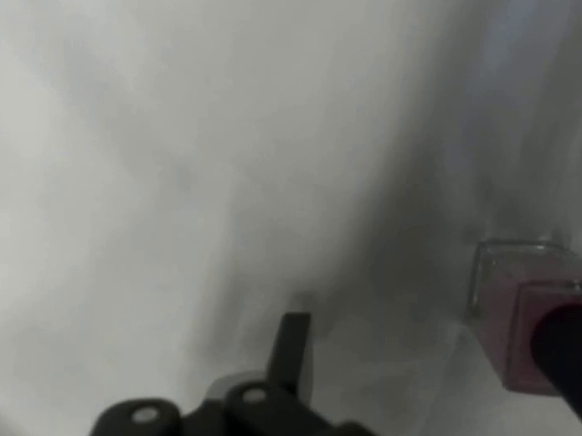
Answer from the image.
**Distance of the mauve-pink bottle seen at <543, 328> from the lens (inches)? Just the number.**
4.9

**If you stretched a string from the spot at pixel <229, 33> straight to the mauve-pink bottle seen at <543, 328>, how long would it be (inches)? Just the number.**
4.2

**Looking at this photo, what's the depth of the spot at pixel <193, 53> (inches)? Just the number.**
6.6

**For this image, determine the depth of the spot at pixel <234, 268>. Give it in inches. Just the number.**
7.0

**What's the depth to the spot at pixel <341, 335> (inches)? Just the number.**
7.0

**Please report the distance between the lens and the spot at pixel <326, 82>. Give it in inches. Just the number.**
6.5

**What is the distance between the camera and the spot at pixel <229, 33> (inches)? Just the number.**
6.5

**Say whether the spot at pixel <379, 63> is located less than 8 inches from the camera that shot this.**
yes

